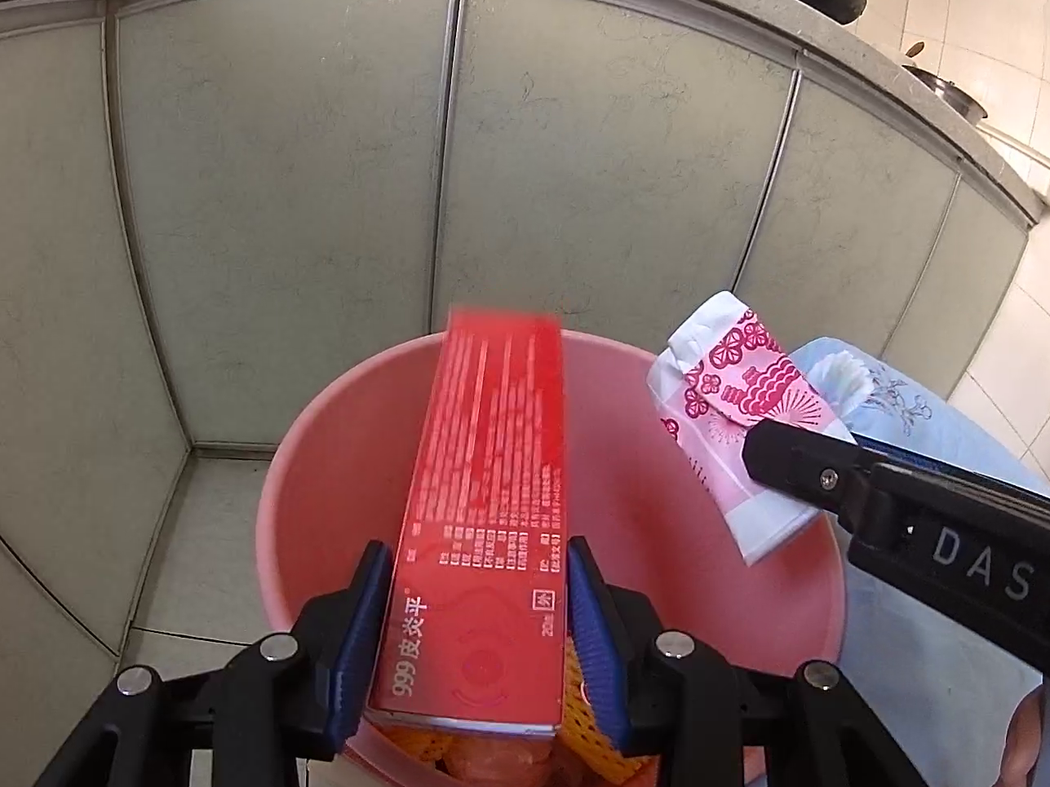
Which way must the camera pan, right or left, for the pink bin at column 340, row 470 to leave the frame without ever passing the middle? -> right
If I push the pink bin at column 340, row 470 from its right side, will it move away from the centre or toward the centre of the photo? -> away from the centre
